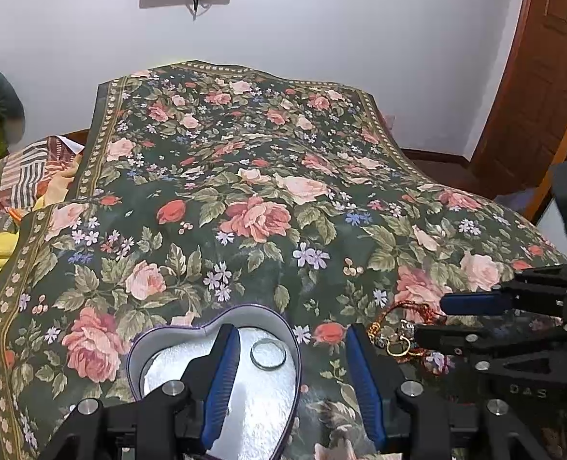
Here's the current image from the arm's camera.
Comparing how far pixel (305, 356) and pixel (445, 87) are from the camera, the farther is pixel (445, 87).
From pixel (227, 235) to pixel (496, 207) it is 34.0cm.
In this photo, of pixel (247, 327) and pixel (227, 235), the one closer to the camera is pixel (247, 327).
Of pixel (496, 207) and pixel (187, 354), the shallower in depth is pixel (187, 354).
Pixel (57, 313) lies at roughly 17.3cm from the camera.
